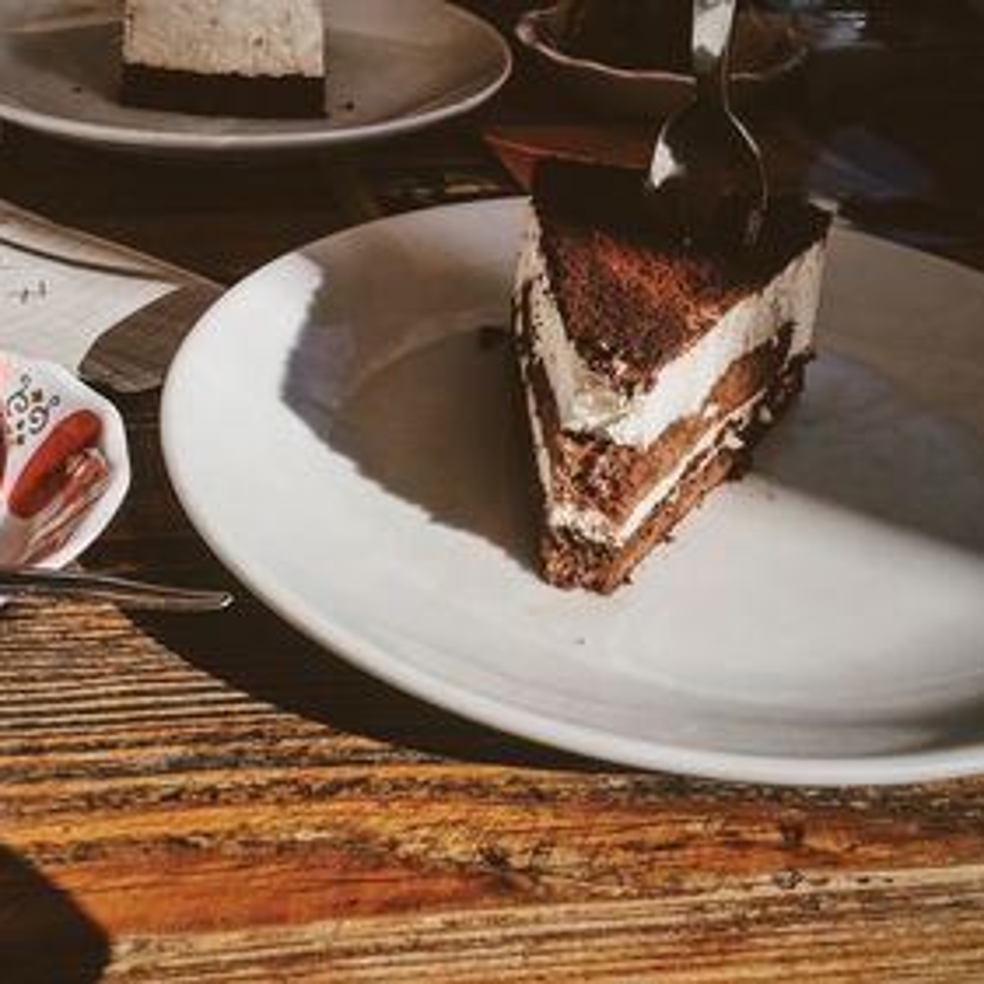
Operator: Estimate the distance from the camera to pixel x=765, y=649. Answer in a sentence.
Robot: Seen from the camera, pixel x=765, y=649 lies at a depth of 0.374 m.
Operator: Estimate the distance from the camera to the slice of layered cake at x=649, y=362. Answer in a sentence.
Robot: Seen from the camera, the slice of layered cake at x=649, y=362 lies at a depth of 0.424 m.
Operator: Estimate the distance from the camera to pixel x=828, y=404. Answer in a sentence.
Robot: Seen from the camera, pixel x=828, y=404 lies at a depth of 0.477 m.
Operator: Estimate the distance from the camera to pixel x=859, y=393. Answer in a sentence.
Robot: Seen from the camera, pixel x=859, y=393 lies at a depth of 0.478 m.
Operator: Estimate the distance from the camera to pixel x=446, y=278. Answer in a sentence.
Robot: Seen from the camera, pixel x=446, y=278 lies at a depth of 0.502 m.
